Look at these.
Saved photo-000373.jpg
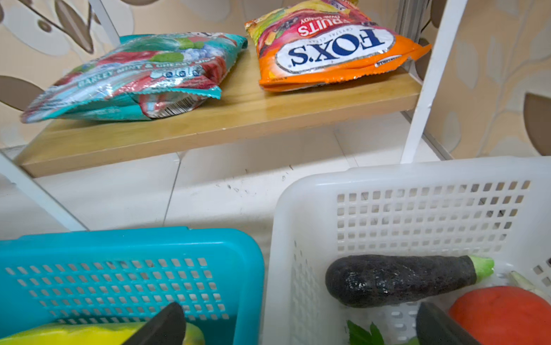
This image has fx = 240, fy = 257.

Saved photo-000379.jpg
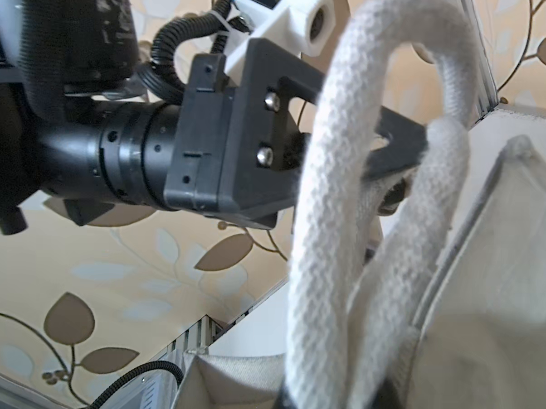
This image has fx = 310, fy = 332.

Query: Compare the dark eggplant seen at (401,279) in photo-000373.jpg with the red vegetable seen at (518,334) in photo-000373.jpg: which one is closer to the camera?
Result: The red vegetable
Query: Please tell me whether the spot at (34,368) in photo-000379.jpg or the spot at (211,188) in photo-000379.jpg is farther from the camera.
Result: The spot at (34,368) in photo-000379.jpg
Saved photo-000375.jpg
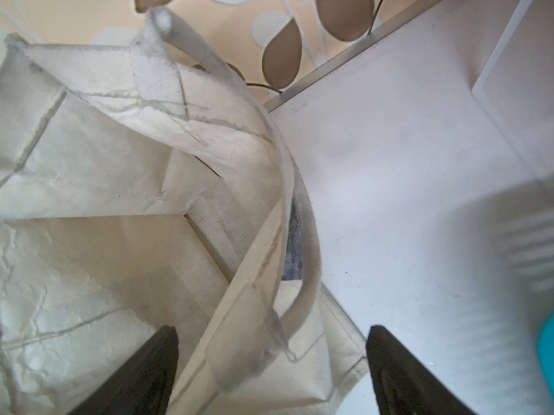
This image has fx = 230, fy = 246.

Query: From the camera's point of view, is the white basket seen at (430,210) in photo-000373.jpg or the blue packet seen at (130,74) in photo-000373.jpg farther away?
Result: The white basket
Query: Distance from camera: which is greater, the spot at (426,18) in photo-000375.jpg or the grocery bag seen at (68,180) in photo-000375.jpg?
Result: The spot at (426,18) in photo-000375.jpg
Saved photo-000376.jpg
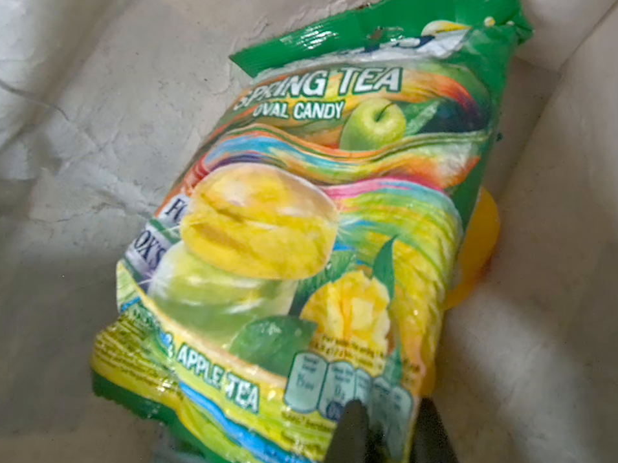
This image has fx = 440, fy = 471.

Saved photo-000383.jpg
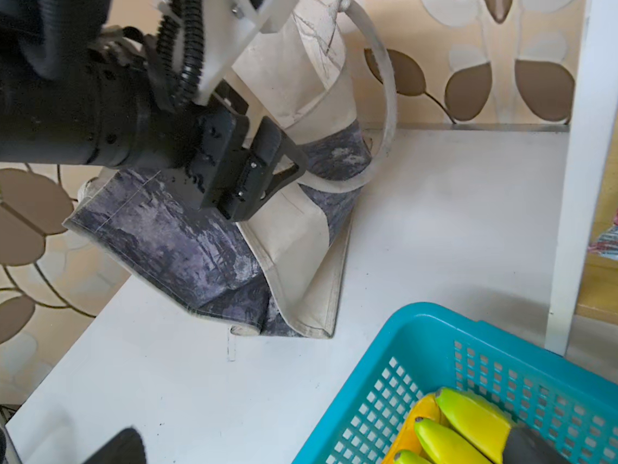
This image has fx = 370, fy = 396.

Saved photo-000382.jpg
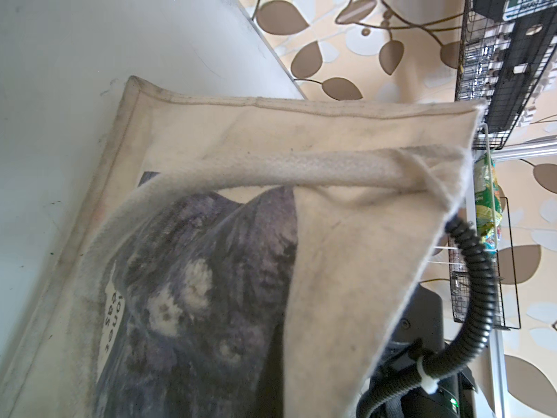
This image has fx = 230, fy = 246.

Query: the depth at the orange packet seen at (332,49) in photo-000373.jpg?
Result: Approx. 0.184m
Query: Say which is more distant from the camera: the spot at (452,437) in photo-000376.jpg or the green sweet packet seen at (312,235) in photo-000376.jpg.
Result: The spot at (452,437) in photo-000376.jpg
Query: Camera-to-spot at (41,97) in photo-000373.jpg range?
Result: Approx. 0.175m
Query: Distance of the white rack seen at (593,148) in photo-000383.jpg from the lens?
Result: Approx. 0.125m
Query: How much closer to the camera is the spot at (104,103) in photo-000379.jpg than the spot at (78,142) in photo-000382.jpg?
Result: 0.055m
